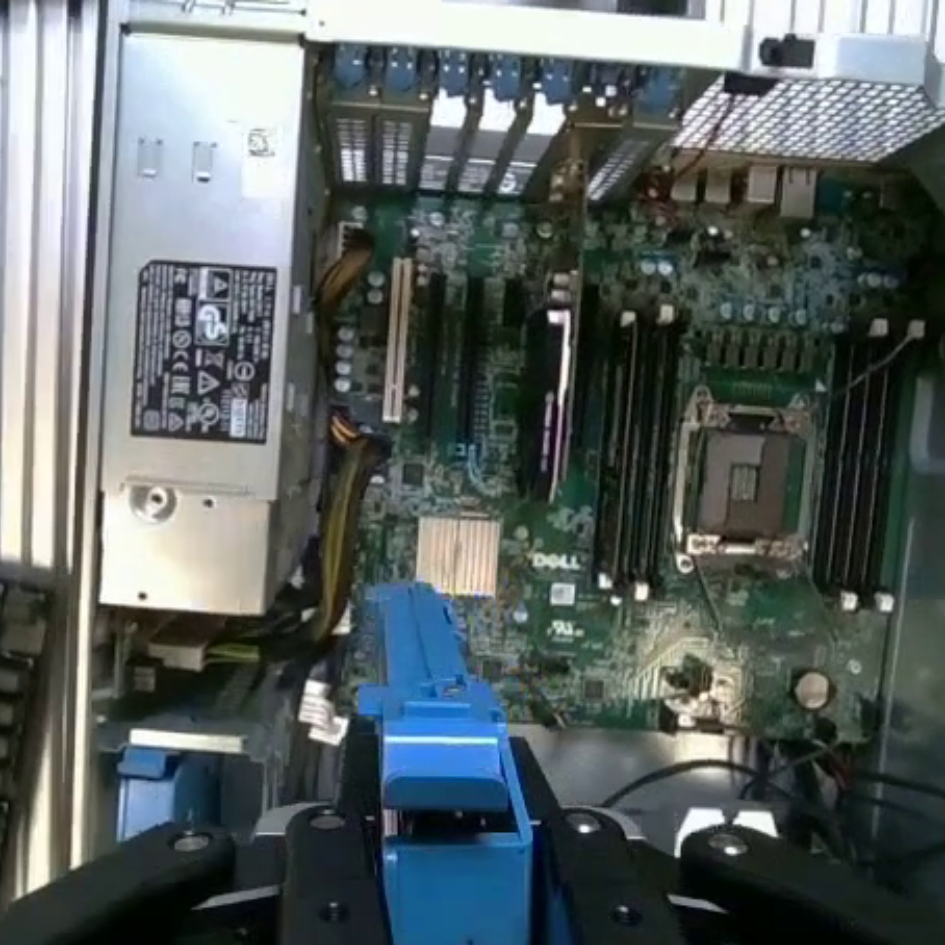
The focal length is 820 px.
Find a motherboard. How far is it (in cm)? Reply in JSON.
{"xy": [673, 560], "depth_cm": 45.7}
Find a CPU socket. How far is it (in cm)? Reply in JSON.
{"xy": [746, 456], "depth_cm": 45.1}
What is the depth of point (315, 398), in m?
0.406
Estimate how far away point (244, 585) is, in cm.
30.8
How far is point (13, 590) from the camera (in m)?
0.456
